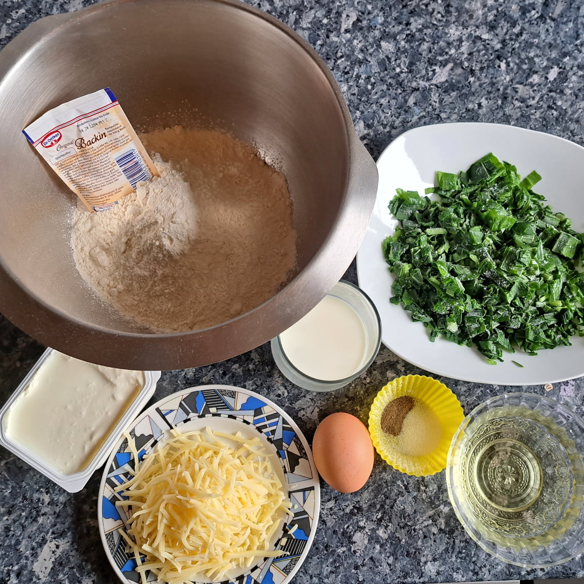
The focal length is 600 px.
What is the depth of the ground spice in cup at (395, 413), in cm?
45.9
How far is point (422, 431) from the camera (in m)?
0.455
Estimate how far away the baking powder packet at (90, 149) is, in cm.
38.1
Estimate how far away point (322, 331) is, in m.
0.461
